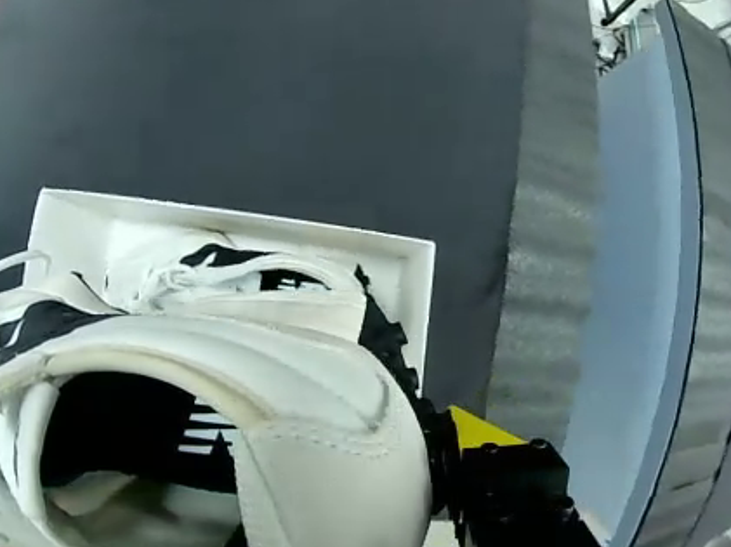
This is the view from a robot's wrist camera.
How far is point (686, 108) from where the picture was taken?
17.3 in
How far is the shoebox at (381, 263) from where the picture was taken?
15.3 in
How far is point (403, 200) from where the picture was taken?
15.5 in
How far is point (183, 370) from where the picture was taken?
2.8 in
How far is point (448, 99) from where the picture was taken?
15.7 in
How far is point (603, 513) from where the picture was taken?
19.5 in
